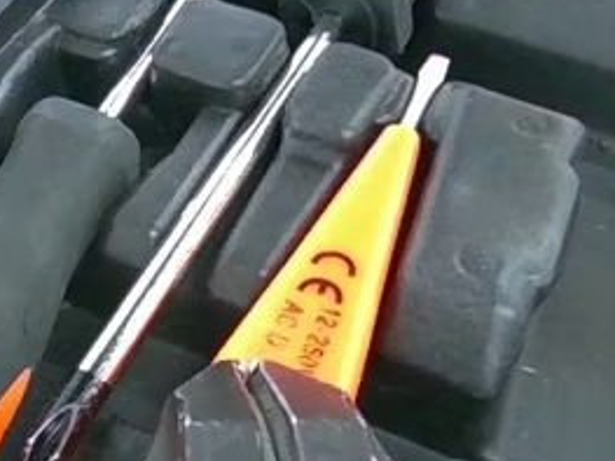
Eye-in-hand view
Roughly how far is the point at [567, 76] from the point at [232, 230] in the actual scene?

73mm

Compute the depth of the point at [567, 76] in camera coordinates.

174mm

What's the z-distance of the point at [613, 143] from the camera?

177mm

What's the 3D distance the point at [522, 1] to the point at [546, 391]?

73mm

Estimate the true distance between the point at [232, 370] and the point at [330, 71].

69mm

